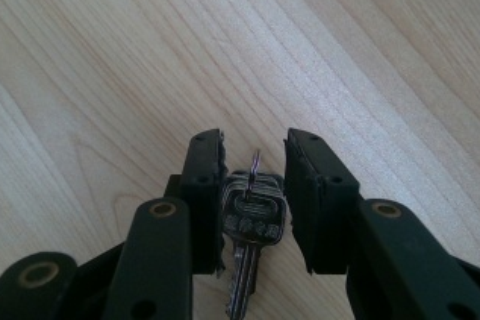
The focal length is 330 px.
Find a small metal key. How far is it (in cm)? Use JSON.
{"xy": [250, 229], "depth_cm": 12.4}
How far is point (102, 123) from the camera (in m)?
0.139
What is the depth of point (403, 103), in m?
0.132
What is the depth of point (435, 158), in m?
0.131
